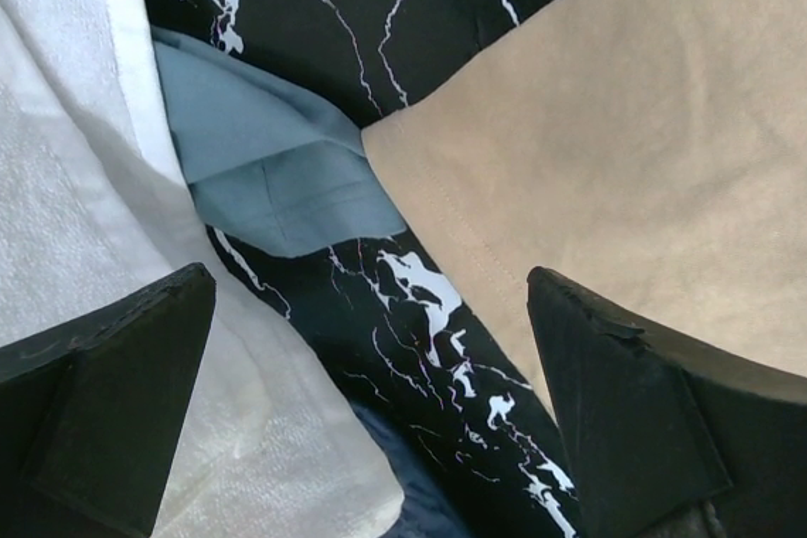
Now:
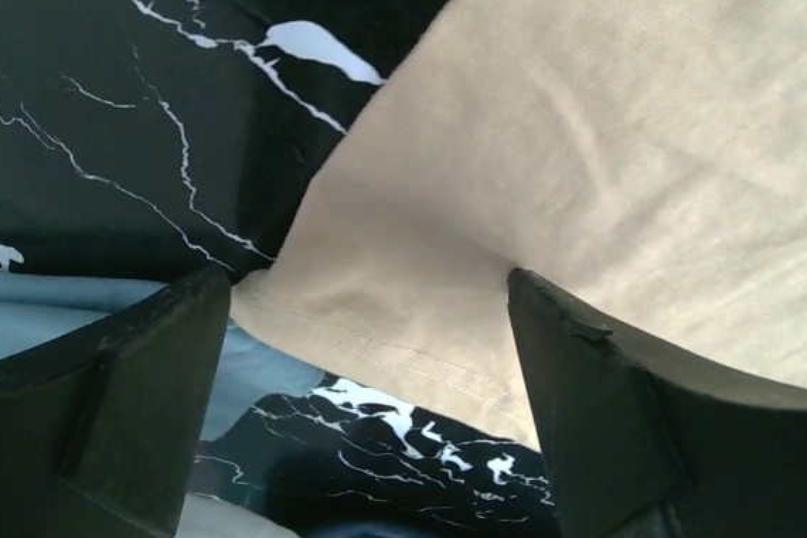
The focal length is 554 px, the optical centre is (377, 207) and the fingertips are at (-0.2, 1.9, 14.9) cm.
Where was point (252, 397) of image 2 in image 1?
[336, 236]
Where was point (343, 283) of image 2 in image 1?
[459, 152]
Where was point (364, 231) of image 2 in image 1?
[494, 113]
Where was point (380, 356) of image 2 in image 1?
[456, 230]
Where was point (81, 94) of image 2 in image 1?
out of view
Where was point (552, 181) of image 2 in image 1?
[657, 123]
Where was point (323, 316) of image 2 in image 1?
[433, 168]
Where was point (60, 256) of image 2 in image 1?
[267, 57]
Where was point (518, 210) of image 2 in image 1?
[620, 140]
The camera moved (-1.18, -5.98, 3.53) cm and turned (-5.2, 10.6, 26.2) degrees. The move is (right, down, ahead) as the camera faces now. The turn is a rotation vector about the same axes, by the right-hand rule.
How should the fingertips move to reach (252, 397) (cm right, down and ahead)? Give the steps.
In image 1: (336, 236)
Lens distortion: small
With the camera's turn undone = (336, 236) rotated by (5.2, -10.6, -26.2) degrees = (240, 226)
Shift in y = 226 − 397 = -171 px
Pixels from centre = 226 − 207 = 19 px
Depth = (focal length × move down − pixels from centre × move ahead) / shift = (554 × (-5.98) − 19 × 3.53) / (-171) = (-3312.92 − 67.07) / (-171) = -3379.99 / (-171) = 19.8 cm
Right of the camera = (x − centre x) × depth / focal length = (252 − 377) × 19.8 / 554 = -4.5 cm
Down from the camera = (y − centre y) × depth / focal length = (397 − 207) × 19.8 / 554 = 6.8 cm
Offset = (right, down, depth) − fingertips = (-4.5, 6.8, 19.8) − (-0.2, 1.9, 14.9) = (-4.3, 4.9, 4.9) cm
Is that point where the fingertips would close? no
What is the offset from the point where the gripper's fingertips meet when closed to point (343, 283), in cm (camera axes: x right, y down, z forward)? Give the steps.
In image 1: (459, 152)
Lens distortion: small
With the camera's turn undone = (459, 152) rotated by (5.2, -10.6, -26.2) degrees = (315, 95)
Shift in y = 95 − 283 = -188 px
Pixels from centre = 95 − 207 = -112 px
Depth = (focal length × move down − pixels from centre × move ahead) / shift = (554 × (-5.98) − (-112) × 3.53) / (-188) = (-3312.92 − (-395.36)) / (-188) = -2917.56 / (-188) = 15.5 cm
Right of the camera = (x − centre x) × depth / focal length = (343 − 377) × 15.5 / 554 = -1.0 cm
Down from the camera = (y − centre y) × depth / focal length = (283 − 207) × 15.5 / 554 = 2.1 cm
Offset = (right, down, depth) − fingertips = (-1.0, 2.1, 15.5) − (-0.2, 1.9, 14.9) = (-0.8, 0.2, 0.6) cm
Is that point where the fingertips would close? yes
